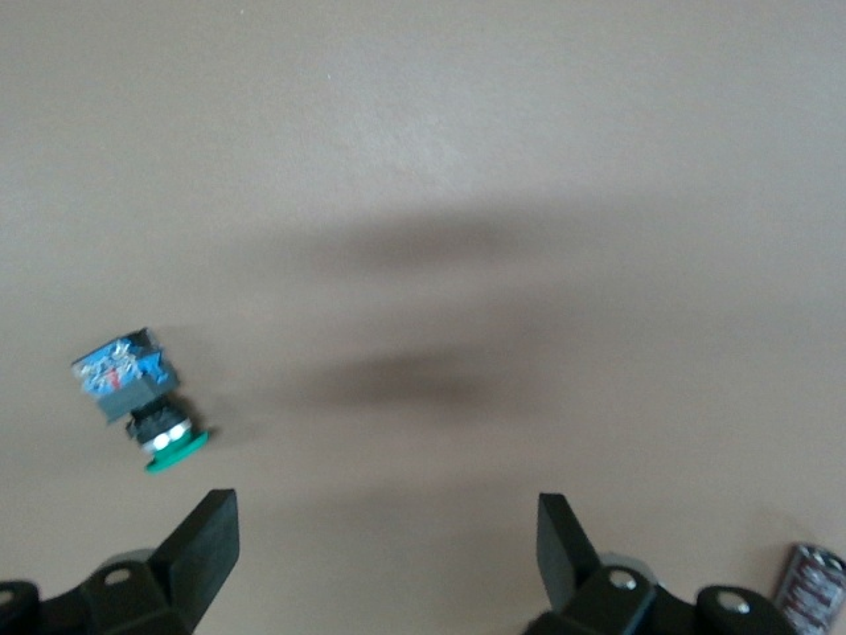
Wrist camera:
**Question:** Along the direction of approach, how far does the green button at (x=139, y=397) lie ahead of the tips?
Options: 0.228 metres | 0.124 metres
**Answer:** 0.124 metres

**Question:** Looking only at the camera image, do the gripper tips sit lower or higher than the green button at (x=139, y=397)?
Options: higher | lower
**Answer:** lower

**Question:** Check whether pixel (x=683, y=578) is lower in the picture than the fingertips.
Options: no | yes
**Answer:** yes

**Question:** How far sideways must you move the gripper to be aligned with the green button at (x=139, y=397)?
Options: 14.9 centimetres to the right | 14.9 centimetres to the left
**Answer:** 14.9 centimetres to the left

